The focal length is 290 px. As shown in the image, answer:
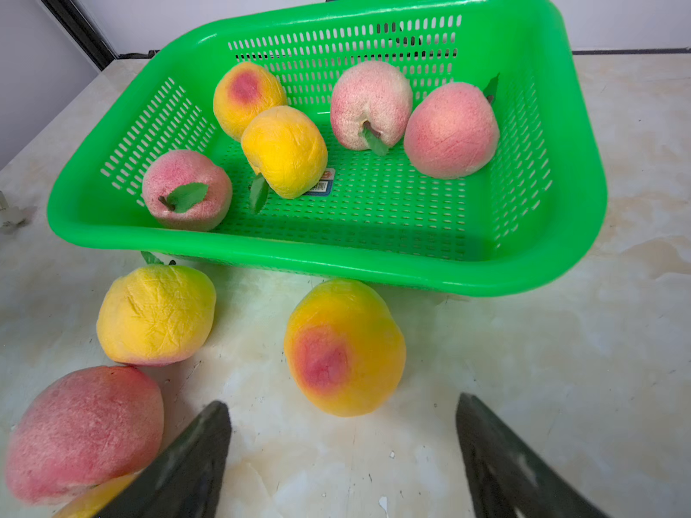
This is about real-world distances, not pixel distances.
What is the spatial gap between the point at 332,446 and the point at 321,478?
1.8cm

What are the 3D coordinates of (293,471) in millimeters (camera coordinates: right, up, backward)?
(-35, -133, -199)

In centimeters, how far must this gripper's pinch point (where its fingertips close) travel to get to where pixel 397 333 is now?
9.3

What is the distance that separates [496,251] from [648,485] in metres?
0.144

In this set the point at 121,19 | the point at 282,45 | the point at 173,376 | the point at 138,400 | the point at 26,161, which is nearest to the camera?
the point at 138,400

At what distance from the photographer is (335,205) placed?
29.1cm

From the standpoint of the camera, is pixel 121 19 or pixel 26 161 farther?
pixel 121 19

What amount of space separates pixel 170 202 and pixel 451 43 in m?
0.294

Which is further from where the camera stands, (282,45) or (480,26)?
(282,45)

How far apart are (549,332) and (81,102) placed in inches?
29.19

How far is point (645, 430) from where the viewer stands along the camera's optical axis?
17.4cm

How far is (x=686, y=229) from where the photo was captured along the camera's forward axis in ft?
0.718

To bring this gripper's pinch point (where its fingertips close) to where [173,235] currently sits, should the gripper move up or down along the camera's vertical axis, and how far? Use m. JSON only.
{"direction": "up", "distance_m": 0.062}

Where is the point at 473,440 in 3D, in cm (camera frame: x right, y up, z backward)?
(3.7, -4.8, -8.4)

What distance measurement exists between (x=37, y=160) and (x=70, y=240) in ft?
1.286

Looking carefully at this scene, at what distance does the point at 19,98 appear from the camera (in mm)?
494

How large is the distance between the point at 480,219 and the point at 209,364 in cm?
25.8

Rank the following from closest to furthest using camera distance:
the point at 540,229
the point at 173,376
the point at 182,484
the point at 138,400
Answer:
the point at 182,484, the point at 540,229, the point at 138,400, the point at 173,376

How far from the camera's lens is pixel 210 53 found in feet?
1.047

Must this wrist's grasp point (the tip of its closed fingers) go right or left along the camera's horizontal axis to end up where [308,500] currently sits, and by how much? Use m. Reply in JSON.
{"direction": "left", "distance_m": 0.023}

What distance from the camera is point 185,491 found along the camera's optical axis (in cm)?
6.9

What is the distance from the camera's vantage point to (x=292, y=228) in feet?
0.944

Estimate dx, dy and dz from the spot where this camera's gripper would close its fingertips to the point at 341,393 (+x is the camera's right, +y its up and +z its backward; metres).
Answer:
(-0.002, -0.019, -0.062)

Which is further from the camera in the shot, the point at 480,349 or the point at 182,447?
the point at 480,349

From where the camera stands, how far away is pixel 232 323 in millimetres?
257

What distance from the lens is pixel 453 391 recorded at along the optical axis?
0.660ft

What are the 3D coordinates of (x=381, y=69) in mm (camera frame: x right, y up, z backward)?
(33, 159, -256)
